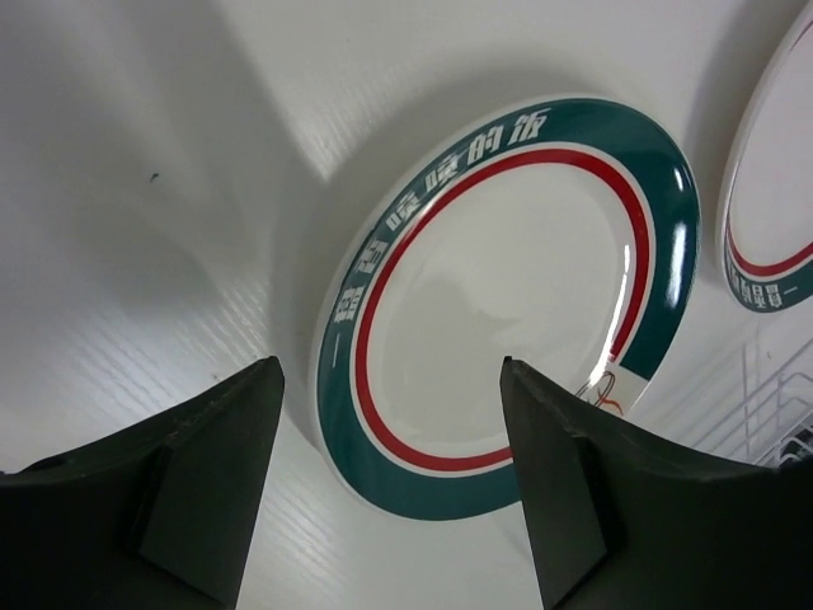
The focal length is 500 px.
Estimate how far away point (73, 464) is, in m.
0.071
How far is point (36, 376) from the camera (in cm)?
14.7
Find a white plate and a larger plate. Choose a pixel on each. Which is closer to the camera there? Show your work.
White plate: at (766, 206), depth ≈ 28.4 cm
Larger plate: at (537, 242), depth ≈ 21.5 cm
Depths: 21.5 < 28.4
Closer to the camera: larger plate
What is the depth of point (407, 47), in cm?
15.7
